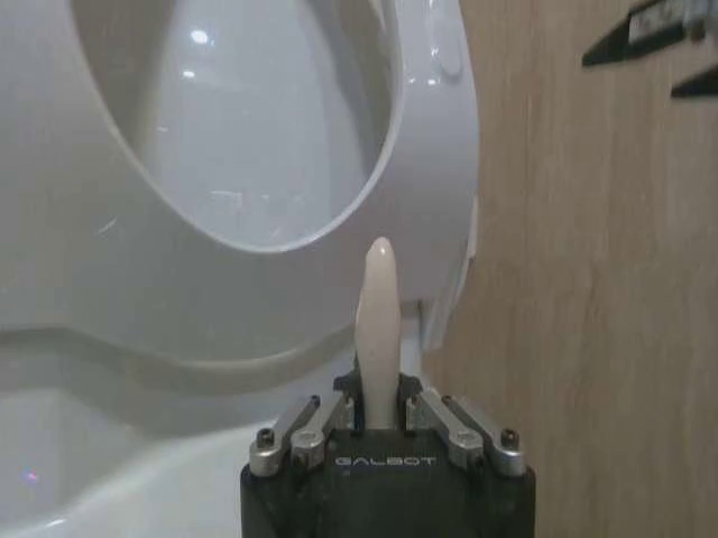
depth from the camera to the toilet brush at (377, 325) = 0.162 meters.
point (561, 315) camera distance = 0.576 meters.
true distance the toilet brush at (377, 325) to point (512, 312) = 0.551 meters.
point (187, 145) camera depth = 0.287 meters.
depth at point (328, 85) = 0.352 meters.
